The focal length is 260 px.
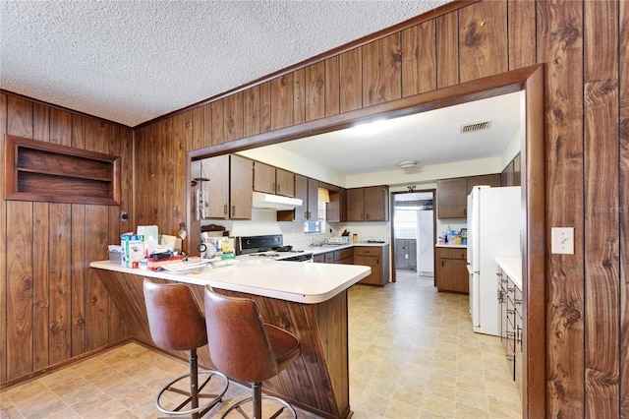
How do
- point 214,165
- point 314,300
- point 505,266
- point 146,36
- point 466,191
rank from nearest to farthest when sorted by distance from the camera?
point 314,300, point 146,36, point 505,266, point 214,165, point 466,191

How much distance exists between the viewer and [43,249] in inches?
92.5

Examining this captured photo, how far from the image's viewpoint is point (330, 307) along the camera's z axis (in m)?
1.57

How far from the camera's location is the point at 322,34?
157cm

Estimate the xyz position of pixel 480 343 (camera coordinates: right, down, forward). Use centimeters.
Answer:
(175, 142, 277)

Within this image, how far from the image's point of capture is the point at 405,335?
297cm

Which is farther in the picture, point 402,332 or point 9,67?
point 402,332

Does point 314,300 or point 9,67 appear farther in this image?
point 9,67

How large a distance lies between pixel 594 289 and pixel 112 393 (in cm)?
309

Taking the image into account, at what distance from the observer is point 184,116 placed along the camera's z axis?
8.49 feet

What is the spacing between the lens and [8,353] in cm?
213

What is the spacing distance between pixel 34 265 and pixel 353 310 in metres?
3.54

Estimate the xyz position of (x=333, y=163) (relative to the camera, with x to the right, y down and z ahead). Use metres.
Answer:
(0.36, -0.86, 4.93)

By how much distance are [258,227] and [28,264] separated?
2343mm

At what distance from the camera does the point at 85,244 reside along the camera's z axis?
262 cm

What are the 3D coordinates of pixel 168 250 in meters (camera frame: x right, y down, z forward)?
(-1.28, 0.36, 2.30)

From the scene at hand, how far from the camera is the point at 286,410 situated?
1800 mm

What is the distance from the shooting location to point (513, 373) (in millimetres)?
2100

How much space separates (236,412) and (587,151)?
95.9 inches

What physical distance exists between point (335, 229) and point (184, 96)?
177 inches

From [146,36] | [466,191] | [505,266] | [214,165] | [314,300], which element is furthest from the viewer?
[466,191]

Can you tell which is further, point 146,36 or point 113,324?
point 113,324

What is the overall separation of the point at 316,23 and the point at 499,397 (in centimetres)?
280
